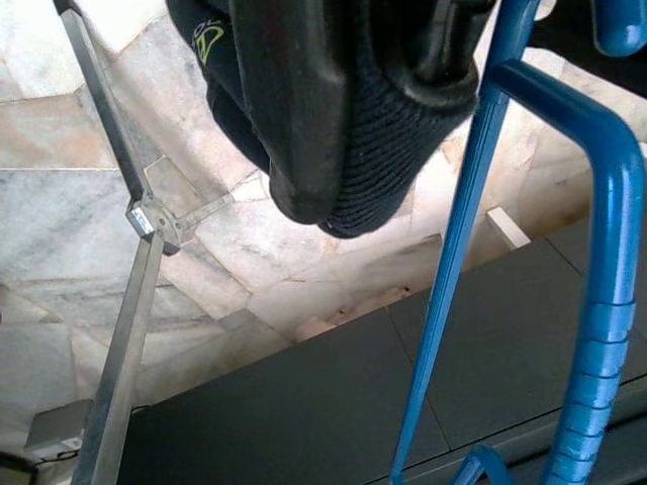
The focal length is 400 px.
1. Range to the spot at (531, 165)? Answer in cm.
102.6 cm from the camera.
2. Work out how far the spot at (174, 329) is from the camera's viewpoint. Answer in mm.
1124 mm from the camera.
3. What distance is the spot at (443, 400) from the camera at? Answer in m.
Roughly 0.732 m from the viewpoint.
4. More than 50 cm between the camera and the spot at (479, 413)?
Yes
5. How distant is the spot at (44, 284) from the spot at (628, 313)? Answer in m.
1.087 m
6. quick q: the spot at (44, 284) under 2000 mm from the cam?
Yes
